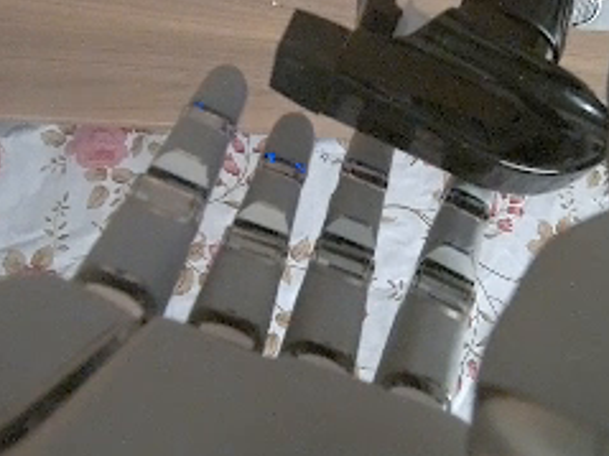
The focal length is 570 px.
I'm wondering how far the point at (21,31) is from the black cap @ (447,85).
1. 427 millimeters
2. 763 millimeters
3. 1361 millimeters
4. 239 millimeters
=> 1
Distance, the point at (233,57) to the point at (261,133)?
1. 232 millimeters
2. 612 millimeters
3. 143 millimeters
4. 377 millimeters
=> 3
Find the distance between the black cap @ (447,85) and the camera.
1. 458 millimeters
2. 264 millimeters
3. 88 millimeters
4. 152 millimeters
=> 4
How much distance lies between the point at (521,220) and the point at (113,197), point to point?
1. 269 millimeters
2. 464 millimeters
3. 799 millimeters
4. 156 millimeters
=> 2
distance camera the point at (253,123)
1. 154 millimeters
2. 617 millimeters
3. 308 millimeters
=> 2
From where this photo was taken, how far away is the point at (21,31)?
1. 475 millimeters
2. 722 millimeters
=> 1
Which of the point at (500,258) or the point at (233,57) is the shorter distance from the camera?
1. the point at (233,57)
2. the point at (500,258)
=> 1
